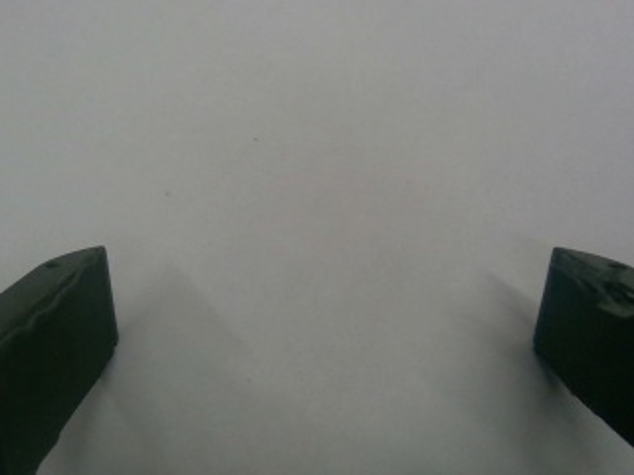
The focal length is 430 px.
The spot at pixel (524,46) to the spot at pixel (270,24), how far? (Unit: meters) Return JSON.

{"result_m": 0.088}

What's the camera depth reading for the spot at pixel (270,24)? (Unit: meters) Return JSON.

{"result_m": 0.153}

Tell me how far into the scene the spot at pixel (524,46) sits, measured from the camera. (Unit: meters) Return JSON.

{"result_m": 0.152}

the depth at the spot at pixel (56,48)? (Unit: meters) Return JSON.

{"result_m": 0.145}

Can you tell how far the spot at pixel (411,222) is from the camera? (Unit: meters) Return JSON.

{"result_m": 0.125}

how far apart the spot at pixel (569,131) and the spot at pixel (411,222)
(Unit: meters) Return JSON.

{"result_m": 0.061}

